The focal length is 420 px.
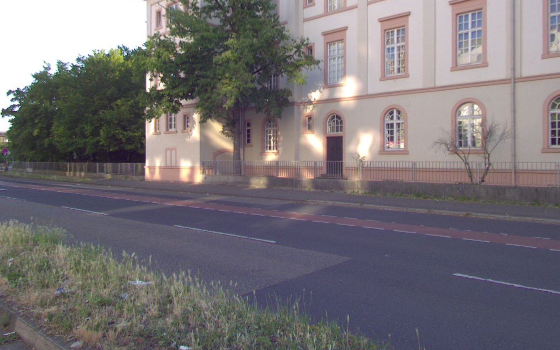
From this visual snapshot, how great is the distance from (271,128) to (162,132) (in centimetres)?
732

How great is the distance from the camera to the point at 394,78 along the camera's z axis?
21.5 m

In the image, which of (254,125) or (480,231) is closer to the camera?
(480,231)

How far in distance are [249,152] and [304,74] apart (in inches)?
242

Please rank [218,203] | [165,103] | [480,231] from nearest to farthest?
1. [480,231]
2. [218,203]
3. [165,103]

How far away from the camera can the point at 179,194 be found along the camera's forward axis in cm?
2041

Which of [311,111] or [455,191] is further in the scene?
[311,111]

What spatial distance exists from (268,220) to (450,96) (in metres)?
13.3

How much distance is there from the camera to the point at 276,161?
2601 centimetres

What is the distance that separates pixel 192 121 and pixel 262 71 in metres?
5.35

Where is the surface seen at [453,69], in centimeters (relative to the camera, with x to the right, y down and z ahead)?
(804, -476, 1978)

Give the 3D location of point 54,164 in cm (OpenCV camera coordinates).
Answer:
(-2368, -107, 4258)

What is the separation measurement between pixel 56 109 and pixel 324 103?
77.1 ft

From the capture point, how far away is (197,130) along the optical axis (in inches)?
984

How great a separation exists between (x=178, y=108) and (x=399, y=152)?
12230 mm

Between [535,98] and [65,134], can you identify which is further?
[65,134]

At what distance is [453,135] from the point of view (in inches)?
781

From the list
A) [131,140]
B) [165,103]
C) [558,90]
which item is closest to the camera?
[558,90]

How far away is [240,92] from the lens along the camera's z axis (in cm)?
2036

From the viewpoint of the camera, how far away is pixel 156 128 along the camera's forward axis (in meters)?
28.0

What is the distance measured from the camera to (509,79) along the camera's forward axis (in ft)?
60.1

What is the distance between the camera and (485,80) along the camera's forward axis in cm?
1898

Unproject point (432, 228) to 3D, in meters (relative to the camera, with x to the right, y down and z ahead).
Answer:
(3.48, 1.19, 9.92)
